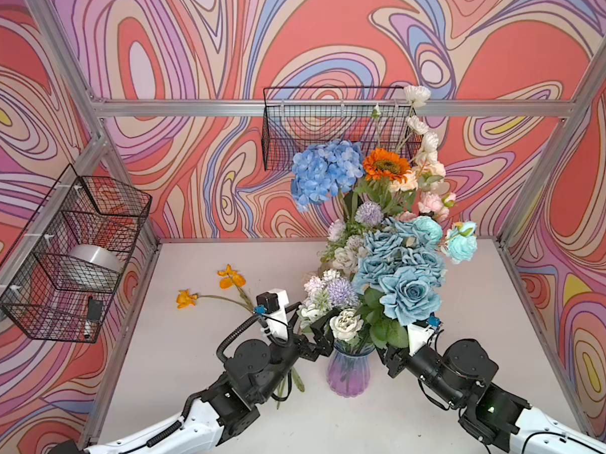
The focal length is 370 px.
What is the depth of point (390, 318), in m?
0.565
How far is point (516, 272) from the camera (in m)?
1.229
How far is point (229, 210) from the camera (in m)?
1.192
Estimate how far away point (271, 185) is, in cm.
112.7
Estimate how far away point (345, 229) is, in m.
0.864
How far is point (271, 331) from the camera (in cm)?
63.9
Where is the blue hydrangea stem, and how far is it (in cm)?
(318, 174), 72.6 cm
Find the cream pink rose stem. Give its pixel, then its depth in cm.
(432, 174), 85.0 cm
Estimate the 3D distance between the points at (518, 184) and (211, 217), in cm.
97.8
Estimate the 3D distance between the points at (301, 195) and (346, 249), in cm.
15.6
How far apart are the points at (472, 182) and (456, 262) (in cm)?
53.1
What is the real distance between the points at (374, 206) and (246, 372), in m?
0.471
